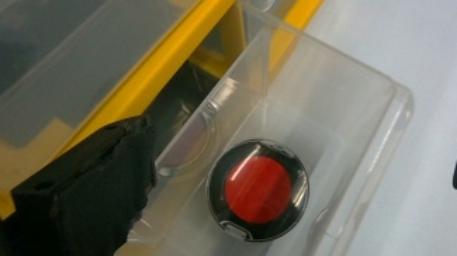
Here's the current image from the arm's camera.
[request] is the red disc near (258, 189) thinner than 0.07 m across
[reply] yes
